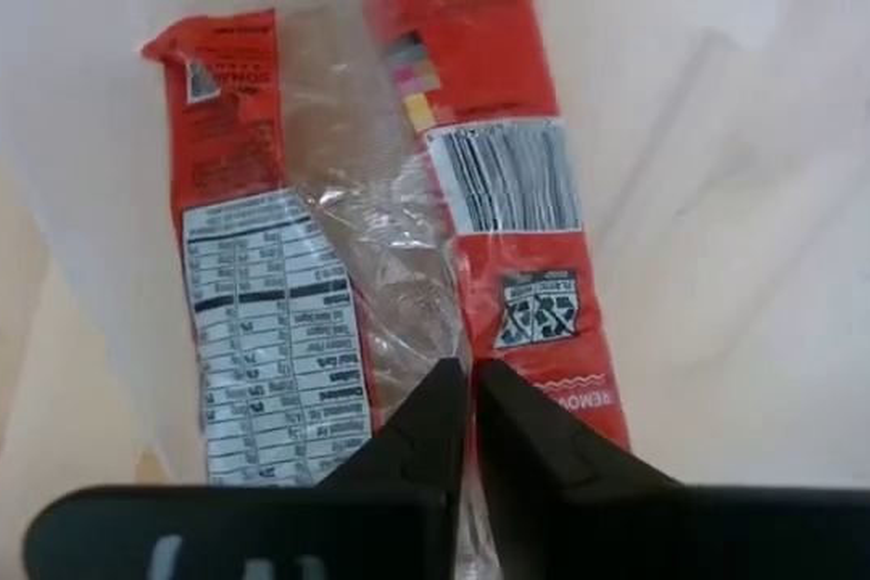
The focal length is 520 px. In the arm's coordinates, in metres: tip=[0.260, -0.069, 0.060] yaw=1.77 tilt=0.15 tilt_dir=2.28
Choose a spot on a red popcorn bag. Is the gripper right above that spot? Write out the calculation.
Red popcorn bag: pixel (382, 242)
Where the gripper would land: (419, 284)
Offset right in the image ≈ -0.017 m
Offset up in the image ≈ 0.028 m
Image right, in the arm's axes = (cos(yaw), sin(yaw)) = (cos(1.77), sin(1.77)) = (-0.198, 0.980)
Image up, in the arm's axes = (-sin(yaw), cos(yaw)) = (-0.980, -0.198)
Move = offset right × image right + offset up × image up = -0.017 × (-0.198, 0.980) + 0.028 × (-0.980, -0.198) = (-0.024, -0.022) m
New position = tip + move = (0.260, -0.069) + (-0.024, -0.022) = (0.236, -0.091) m
Length of the move = √((-0.024)² + (-0.022)²) = 0.033 m
Lined up (within 0.02 m)? 0.033 ≥ 0.02, so no
